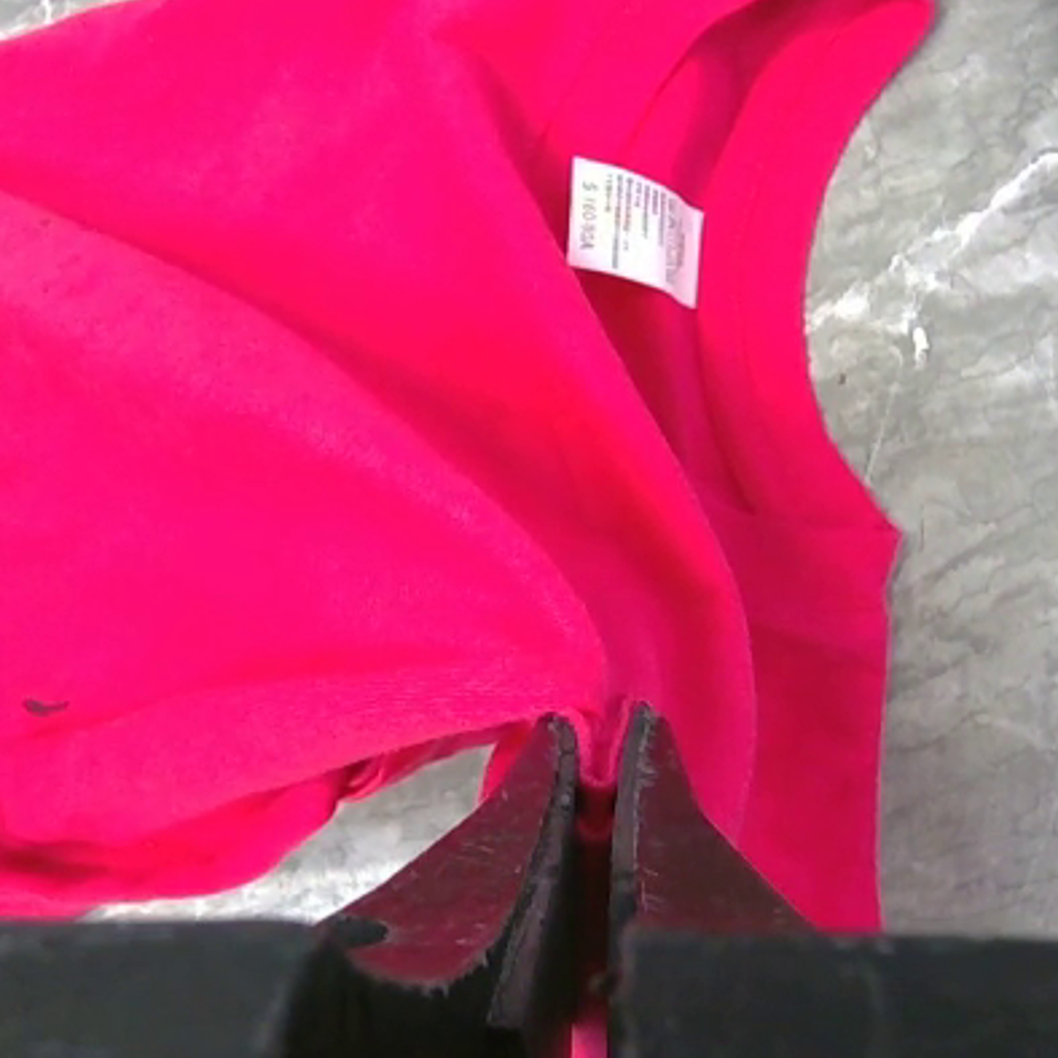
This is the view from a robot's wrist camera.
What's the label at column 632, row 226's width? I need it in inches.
About 1.3 in
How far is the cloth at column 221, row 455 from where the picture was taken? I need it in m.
About 0.244 m
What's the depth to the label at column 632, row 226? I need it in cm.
About 25.3 cm
